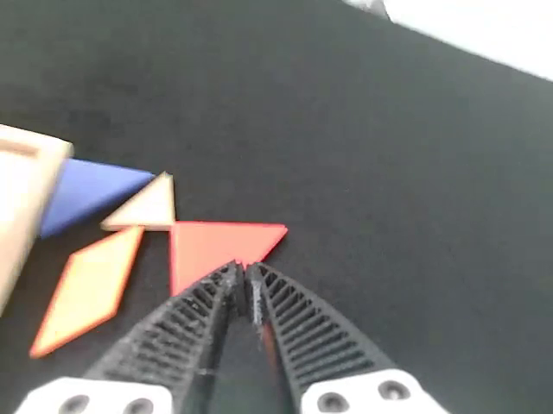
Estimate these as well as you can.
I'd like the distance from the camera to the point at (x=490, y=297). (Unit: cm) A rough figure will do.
26 cm.
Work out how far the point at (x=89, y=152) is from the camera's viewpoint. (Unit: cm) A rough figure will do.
22 cm.
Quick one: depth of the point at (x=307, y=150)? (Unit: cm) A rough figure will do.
27 cm.
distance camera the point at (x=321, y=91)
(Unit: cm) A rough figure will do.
31 cm.
